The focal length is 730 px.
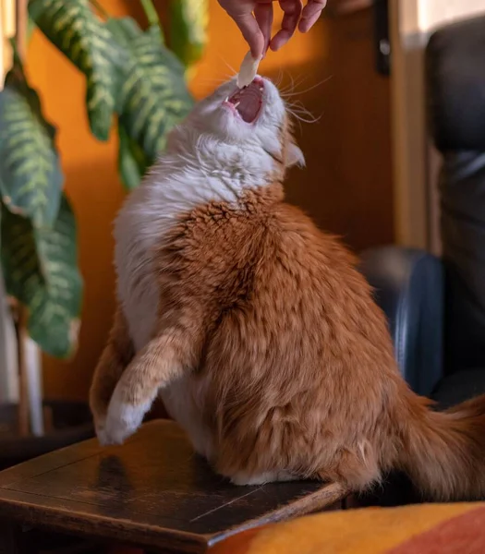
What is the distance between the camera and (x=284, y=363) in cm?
82

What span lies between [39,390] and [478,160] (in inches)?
44.1

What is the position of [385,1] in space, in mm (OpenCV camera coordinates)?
(336, -646, 1701)

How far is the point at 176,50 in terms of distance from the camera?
1.75 m

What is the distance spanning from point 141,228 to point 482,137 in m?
0.82

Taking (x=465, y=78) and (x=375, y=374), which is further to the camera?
(x=465, y=78)

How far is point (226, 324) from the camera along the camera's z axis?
0.82 meters

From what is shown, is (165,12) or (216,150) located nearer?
(216,150)

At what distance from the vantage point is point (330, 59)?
1818mm

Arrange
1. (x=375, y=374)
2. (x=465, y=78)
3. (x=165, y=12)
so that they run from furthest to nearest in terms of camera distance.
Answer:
(x=165, y=12)
(x=465, y=78)
(x=375, y=374)

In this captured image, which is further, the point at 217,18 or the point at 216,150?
the point at 217,18

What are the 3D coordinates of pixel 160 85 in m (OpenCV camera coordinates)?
(-0.17, -0.39, 1.47)

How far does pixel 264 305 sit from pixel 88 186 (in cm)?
138

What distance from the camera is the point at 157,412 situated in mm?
1825

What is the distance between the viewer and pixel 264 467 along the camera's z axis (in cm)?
83

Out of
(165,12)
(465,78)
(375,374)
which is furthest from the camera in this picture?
(165,12)

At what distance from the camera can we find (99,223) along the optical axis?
2.11m

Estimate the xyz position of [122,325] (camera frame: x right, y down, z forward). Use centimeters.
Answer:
(-17, 7, 100)

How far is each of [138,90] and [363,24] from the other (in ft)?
2.14

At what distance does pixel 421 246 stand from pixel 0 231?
938 millimetres

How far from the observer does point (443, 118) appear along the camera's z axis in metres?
1.40

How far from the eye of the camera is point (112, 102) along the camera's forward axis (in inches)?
54.6

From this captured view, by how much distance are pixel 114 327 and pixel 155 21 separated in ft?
2.84
